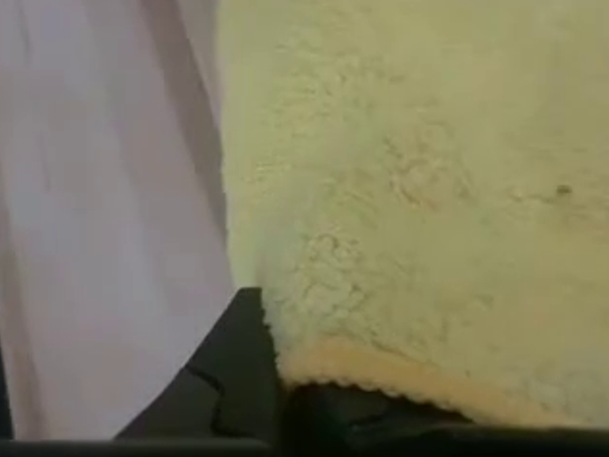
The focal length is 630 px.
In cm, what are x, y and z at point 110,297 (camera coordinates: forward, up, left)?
(22.0, -2.5, 7.0)

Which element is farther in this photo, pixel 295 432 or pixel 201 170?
pixel 201 170

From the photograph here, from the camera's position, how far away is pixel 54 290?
0.780 ft

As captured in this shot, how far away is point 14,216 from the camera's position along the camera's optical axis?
0.844ft

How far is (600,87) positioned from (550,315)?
0.158 ft

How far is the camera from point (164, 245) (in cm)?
20.7

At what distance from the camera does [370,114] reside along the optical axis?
13.8 centimetres

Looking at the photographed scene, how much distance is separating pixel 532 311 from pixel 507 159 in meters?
0.032

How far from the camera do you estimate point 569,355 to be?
13.0 centimetres

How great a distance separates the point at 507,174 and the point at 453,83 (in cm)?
2.3

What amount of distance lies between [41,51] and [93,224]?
0.089m

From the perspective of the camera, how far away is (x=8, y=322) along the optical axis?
0.831ft

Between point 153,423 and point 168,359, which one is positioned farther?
point 168,359

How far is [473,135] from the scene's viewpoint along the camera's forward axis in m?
0.141

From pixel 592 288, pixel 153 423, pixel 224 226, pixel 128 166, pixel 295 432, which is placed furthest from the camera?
pixel 128 166

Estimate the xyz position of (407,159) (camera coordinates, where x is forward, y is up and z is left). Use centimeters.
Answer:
(13.5, 1.5, -2.1)

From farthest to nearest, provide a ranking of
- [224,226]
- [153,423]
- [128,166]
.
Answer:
[128,166] > [224,226] > [153,423]

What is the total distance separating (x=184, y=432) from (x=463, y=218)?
89 mm

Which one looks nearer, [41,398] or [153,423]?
[153,423]

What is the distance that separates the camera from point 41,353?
9.41 inches

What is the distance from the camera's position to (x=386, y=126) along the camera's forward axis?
13.8cm

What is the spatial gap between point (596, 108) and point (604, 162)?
0.011 m

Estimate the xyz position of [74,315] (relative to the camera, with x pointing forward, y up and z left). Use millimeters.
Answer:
(230, -33, 88)
